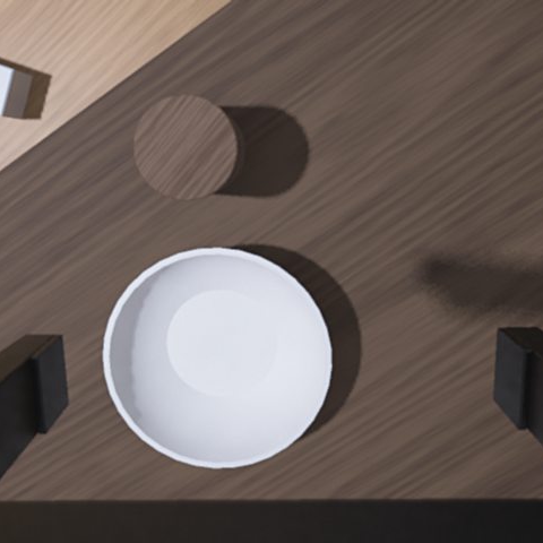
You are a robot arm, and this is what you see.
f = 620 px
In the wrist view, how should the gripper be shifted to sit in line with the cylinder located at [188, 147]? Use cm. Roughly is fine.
left: 4 and up: 5
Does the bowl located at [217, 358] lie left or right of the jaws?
left
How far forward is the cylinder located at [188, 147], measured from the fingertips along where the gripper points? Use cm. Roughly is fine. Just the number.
16
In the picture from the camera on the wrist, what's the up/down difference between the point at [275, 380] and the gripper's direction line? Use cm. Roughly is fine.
down: 9
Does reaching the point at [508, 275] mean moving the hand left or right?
right
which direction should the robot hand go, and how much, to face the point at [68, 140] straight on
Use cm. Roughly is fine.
left: 12 and up: 5
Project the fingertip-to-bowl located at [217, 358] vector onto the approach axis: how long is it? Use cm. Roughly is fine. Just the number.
21
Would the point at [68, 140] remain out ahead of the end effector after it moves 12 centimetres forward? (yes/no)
Yes
